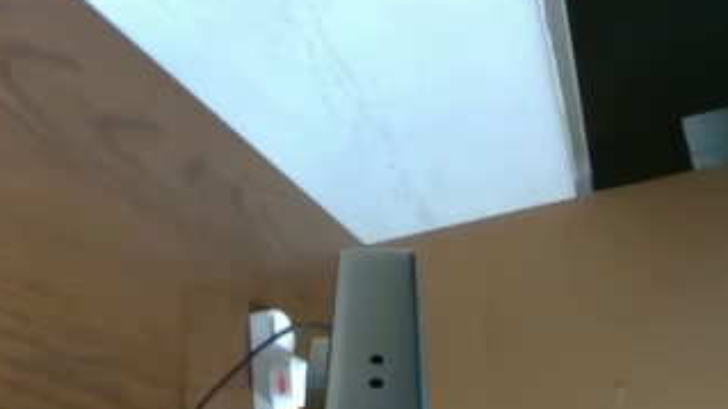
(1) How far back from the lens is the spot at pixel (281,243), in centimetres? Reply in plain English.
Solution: The spot at pixel (281,243) lies at roughly 92.0 centimetres from the camera.
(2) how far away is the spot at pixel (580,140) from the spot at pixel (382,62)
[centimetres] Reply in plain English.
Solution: A string stretched from the spot at pixel (382,62) to the spot at pixel (580,140) would measure 37.9 centimetres.
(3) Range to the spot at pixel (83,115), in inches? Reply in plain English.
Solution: The spot at pixel (83,115) appears at a camera distance of 23.1 inches.
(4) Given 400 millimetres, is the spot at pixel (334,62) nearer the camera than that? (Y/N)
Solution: N.
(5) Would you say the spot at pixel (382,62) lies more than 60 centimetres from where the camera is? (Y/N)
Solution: Y.
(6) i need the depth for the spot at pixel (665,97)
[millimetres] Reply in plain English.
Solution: The camera is separated from the spot at pixel (665,97) by 1004 millimetres.
